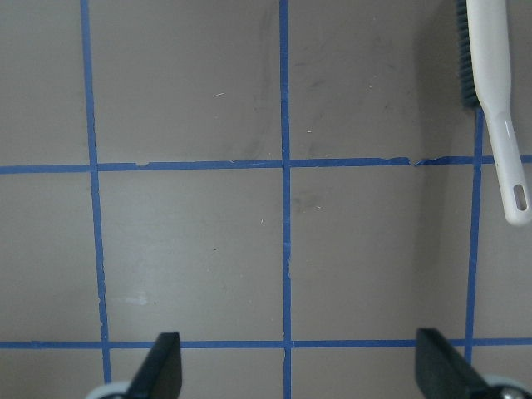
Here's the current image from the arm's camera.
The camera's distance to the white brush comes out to 413 mm.
